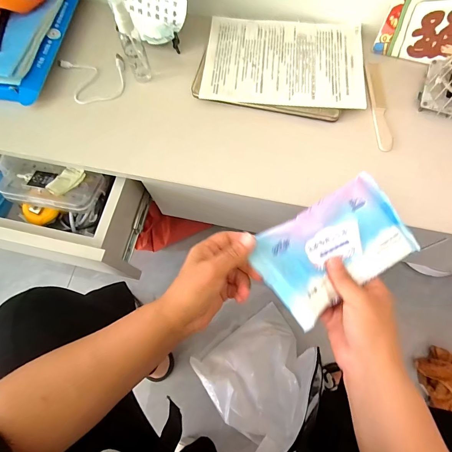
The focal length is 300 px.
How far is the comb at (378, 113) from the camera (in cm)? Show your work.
Endpoints: (370, 62), (387, 152)
Actual span ≈ 14.6 cm
Span in pixels = √((387 - 370)² + (152 - 62)²) = 92 px
Depth = focal length × actual span / span in pixels = 300 × 14.6 / 92 = 47.6 cm
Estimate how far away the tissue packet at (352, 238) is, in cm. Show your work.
Endpoints: (267, 286), (388, 197)
Actual span ≈ 16.8 cm
Span in pixels = √((388 - 267)² + (286 - 197)²) = 150 px
Depth = focal length × actual span / span in pixels = 300 × 16.8 / 150 = 33.6 cm
